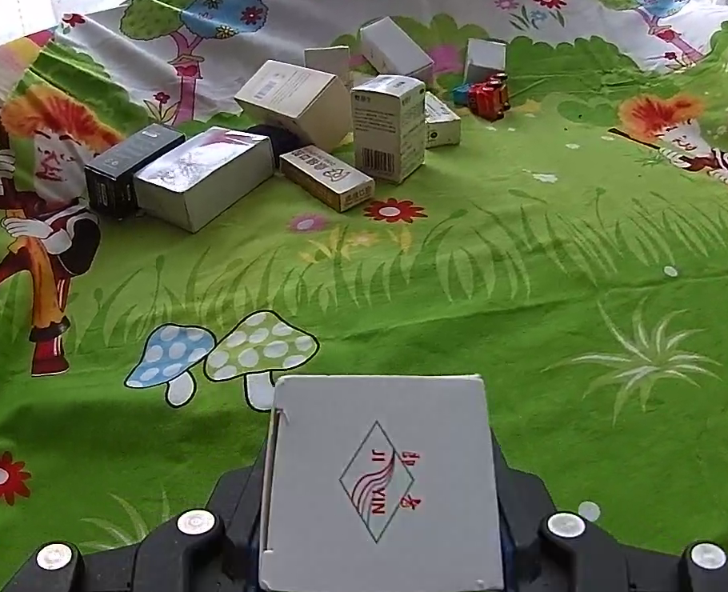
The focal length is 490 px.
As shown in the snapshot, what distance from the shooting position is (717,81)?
421mm

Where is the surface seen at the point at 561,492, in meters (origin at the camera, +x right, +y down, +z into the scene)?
(0.082, 0.082, 0.183)

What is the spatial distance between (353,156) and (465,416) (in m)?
0.340

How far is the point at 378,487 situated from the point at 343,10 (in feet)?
1.816

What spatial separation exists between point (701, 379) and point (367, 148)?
0.884 feet

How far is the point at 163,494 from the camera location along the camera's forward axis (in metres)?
0.192

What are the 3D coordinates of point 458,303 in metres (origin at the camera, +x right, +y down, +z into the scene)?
(0.052, 0.004, 0.266)

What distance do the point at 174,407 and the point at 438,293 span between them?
5.99 inches

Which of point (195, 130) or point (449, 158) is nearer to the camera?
point (449, 158)

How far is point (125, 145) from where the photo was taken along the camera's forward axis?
0.350m

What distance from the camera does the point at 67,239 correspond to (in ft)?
1.031

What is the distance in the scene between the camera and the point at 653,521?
16.7 centimetres

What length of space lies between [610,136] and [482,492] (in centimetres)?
44.5

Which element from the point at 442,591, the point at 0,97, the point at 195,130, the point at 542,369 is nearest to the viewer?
the point at 442,591

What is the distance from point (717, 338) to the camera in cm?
23.3

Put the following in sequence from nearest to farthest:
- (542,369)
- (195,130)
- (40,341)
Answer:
(542,369)
(40,341)
(195,130)

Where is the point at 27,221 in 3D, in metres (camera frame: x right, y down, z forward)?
(-0.247, -0.055, 0.298)

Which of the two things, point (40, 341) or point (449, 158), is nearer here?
point (40, 341)

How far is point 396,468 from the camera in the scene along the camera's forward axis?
3.16 inches

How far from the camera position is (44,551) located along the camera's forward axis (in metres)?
0.063

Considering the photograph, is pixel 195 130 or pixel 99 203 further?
pixel 195 130

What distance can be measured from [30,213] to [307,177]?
0.702 feet

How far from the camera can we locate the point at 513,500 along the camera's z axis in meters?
0.081
